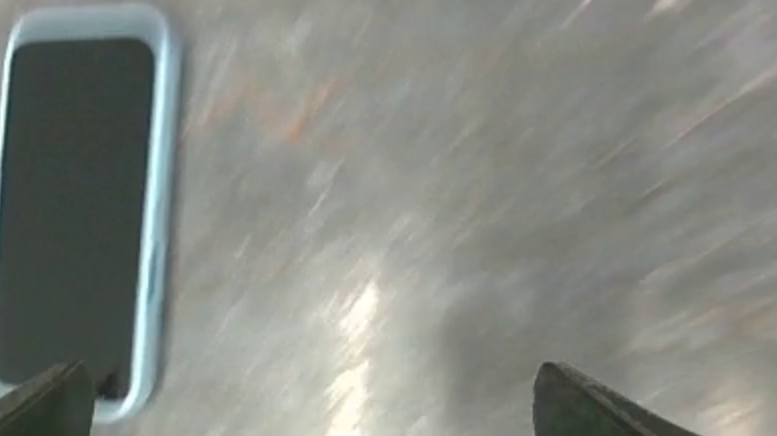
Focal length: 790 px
Q: Of the two upright gridlines in a rule-of-thirds overlay, which one, right or left, is more distant from the light blue case located at column 145, row 23?
A: Right
Q: Which half of the photo could you skip when looking for the phone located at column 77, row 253, right or left?
A: Right
Q: For a grab at the centre of this view, which way should the robot correct to get the phone, right or left?
A: Left
